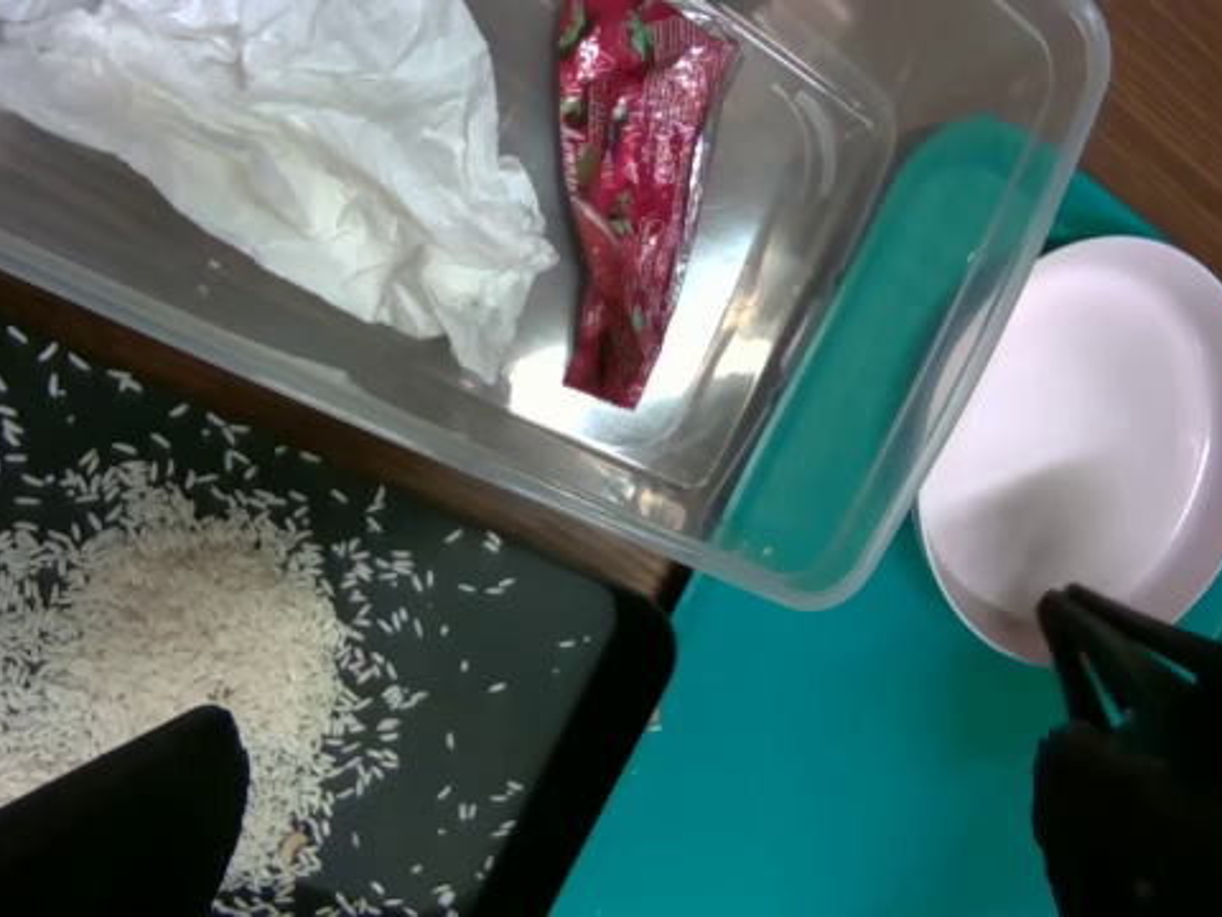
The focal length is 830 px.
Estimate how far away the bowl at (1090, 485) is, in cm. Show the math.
True size ≈ 18.8 cm
Edge pixels: (1009, 653), (1203, 269)
Size in pixels = √((1203 - 1009)² + (653 - 269)²) = 430 px
Depth = focal length · true size / size in pixels = 830 · 18.8 / 430 = 36.3 cm
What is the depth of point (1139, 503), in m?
0.390
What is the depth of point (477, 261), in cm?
25.7
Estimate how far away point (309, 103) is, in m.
0.234
